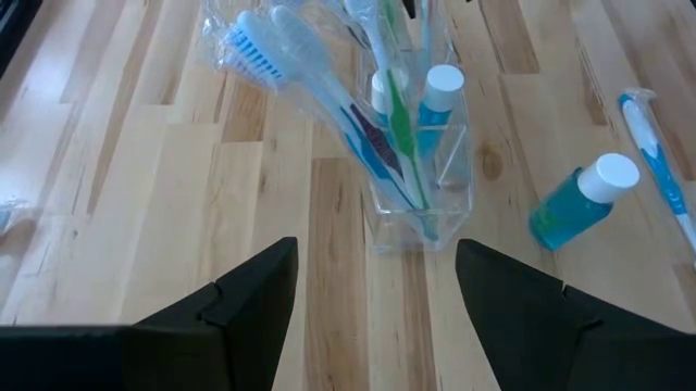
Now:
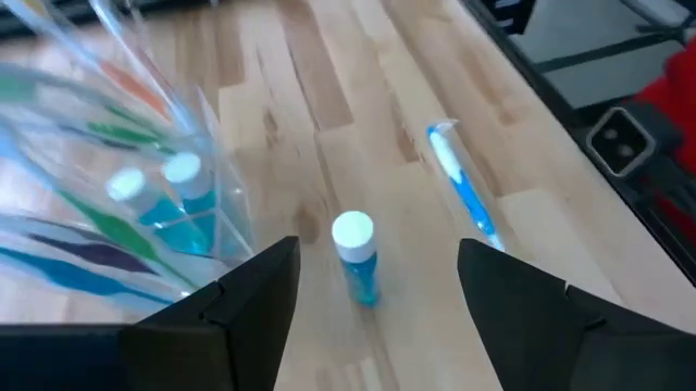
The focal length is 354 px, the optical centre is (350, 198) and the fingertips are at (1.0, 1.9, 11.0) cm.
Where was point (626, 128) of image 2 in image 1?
out of view
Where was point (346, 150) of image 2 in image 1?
[531, 98]
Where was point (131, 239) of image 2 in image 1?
[402, 135]
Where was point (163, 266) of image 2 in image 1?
[412, 167]
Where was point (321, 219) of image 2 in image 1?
[504, 160]
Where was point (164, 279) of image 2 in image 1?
[403, 181]
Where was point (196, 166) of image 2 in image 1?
[462, 80]
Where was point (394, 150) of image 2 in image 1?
[581, 109]
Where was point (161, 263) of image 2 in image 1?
[412, 164]
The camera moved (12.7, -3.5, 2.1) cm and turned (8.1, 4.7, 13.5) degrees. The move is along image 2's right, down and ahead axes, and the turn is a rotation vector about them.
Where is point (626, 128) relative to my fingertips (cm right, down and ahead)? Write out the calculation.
Match in image 1: out of view, so can't triangulate
Estimated depth ≈ 26.6 cm
Right of the camera ≈ 21.1 cm
Down from the camera ≈ -5.3 cm
Offset = (right, down, depth) - fingertips = (21.1, -5.3, 26.6) - (1.0, 1.9, 11.0) = (20.1, -7.2, 15.6) cm
Would closing now pinch that exact spot? no
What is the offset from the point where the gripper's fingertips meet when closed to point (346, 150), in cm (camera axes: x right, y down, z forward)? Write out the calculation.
Match in image 1: (531, 98)
Lens distortion: small
Corrected for the turn = (531, 98) rotated by (-8.1, -4.7, -13.5) degrees = (470, 119)
Disparity in x = 470 - 346 = 124 px
Pixels from centre = 470 - 350 = 120 px
Depth = (focal length * move right - pixels from centre * move ahead) / disparity = (354 * 12.7 - 120 * 2.1) / 124 = (4495.8 - 252) / 124 = 4243.8 / 124 = 34.2 cm
Right of the camera = (x - centre x) * depth / focal length = (346 - 350) * 34.2 / 354 = -0.4 cm
Down from the camera = (y - centre y) * depth / focal length = (150 - 198) * 34.2 / 354 = -4.6 cm
Offset = (right, down, depth) - fingertips = (-0.4, -4.6, 34.2) - (1.0, 1.9, 11.0) = (-1.4, -6.5, 23.2) cm
Would closing now pinch that exact spot? no
